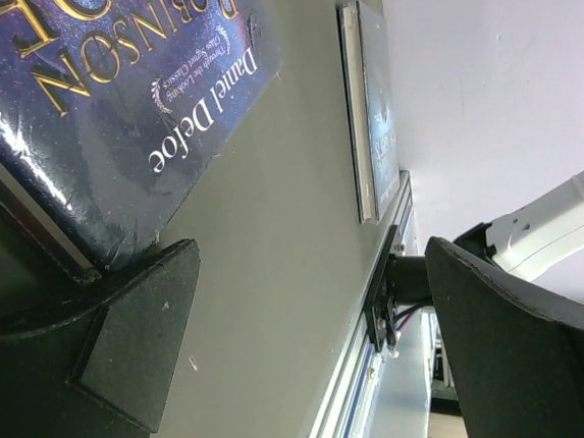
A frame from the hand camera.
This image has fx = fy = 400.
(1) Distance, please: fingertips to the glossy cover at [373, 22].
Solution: ~13.8 inches
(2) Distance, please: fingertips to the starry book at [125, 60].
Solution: ~3.4 inches
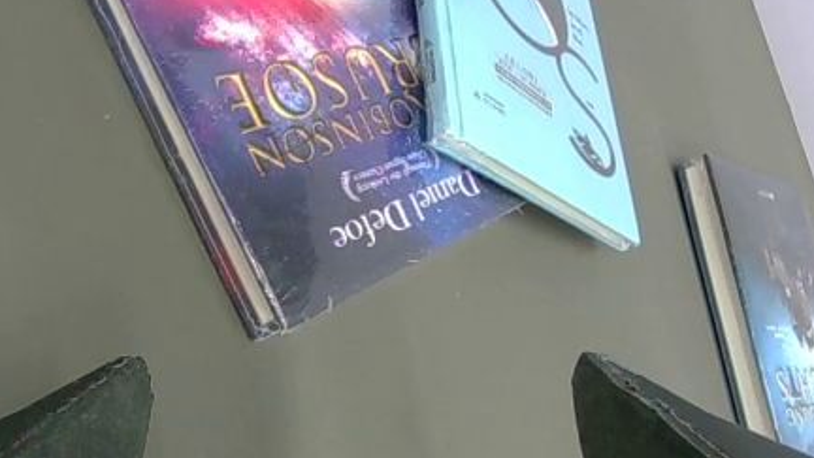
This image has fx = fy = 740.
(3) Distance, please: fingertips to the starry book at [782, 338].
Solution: ~15.5 inches
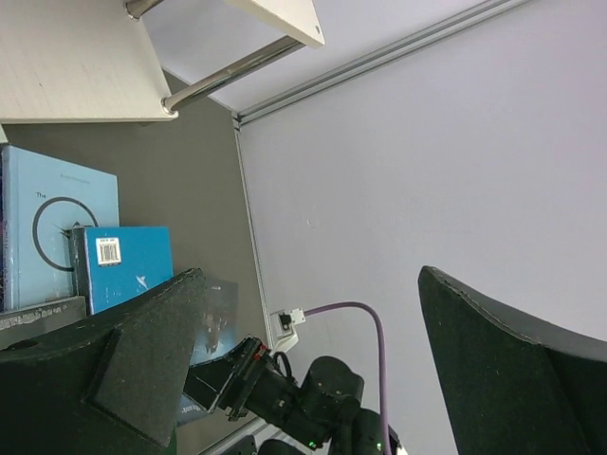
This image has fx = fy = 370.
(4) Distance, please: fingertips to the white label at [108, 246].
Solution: ~16.4 inches
